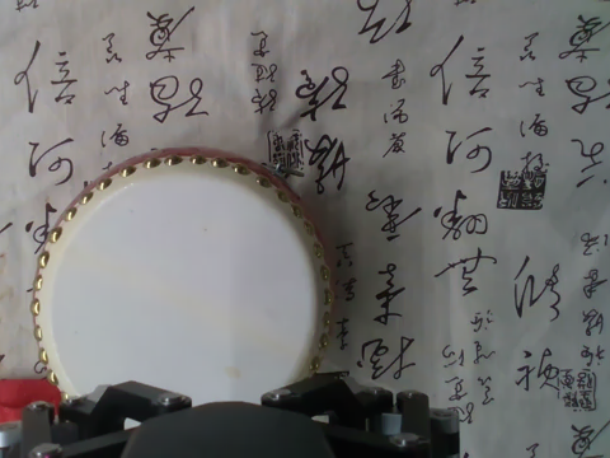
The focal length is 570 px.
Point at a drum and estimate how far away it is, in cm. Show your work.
Position in the image: (183, 297)
Opposite edges: (36, 276), (331, 276)
Size in pixels = 331 - 36 = 295 px
Real size ≈ 15.6 cm
Depth = focal length × real size / size in pixels = 570 × 15.6 / 295 = 30.1 cm
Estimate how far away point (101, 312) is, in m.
0.295
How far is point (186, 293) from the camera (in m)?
0.296
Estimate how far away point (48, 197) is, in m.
0.405
